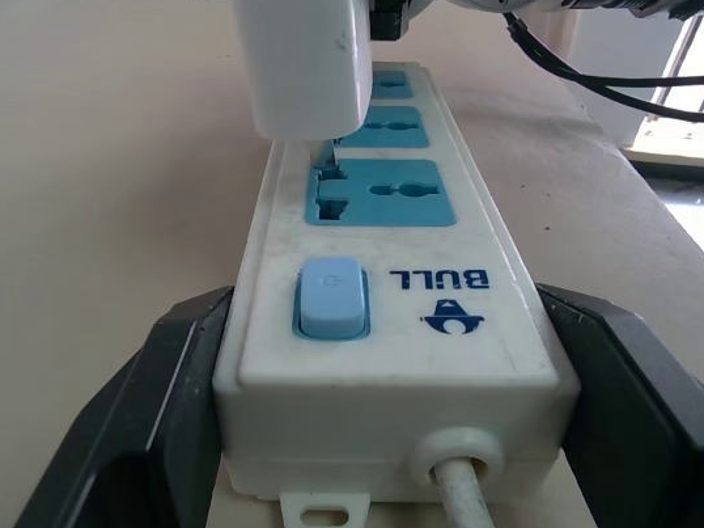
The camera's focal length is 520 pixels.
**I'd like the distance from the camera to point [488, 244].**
10.8 centimetres or so.

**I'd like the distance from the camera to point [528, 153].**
23.8 centimetres or so.

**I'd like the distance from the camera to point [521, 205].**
20.1 centimetres or so.

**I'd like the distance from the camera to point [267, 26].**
9.1 centimetres or so.

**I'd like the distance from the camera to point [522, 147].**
24.4 centimetres or so.

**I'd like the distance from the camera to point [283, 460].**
8.7 centimetres or so.

